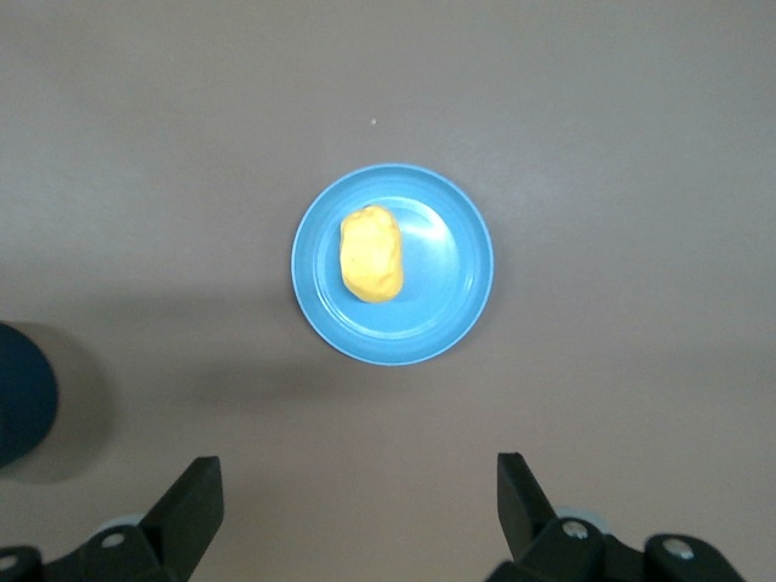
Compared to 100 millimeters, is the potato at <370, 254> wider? nope
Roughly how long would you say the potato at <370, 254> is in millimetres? about 90 millimeters
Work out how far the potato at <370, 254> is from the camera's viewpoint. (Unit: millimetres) about 426 millimeters
